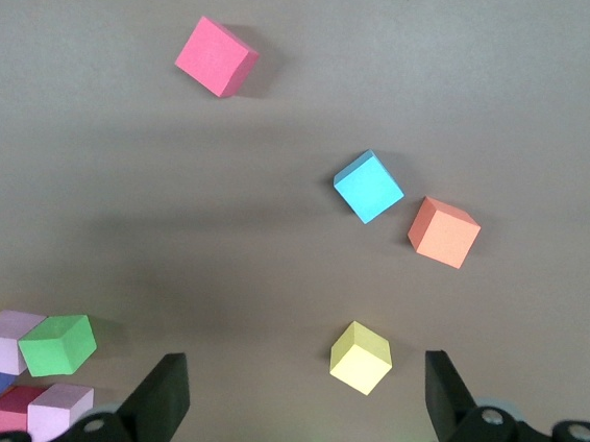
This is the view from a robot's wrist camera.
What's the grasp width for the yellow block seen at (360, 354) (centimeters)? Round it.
8 centimeters

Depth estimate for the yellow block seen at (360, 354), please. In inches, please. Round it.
Roughly 21 inches from the viewpoint.

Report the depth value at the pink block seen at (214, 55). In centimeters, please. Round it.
It's roughly 43 centimeters from the lens.

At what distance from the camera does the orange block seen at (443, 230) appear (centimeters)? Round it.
The orange block seen at (443, 230) sits about 48 centimeters away.

